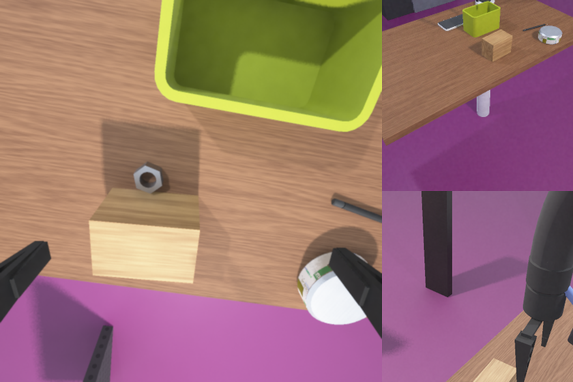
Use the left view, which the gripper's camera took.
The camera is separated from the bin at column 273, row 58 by 21.8 cm.
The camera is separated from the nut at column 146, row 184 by 26.2 cm.
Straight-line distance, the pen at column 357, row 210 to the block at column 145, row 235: 22.0 cm.
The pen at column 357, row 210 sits 27.1 cm from the camera.
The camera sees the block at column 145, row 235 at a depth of 21.5 cm.
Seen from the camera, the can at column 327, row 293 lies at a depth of 28.2 cm.
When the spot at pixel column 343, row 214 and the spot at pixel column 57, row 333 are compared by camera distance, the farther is the spot at pixel column 57, row 333.
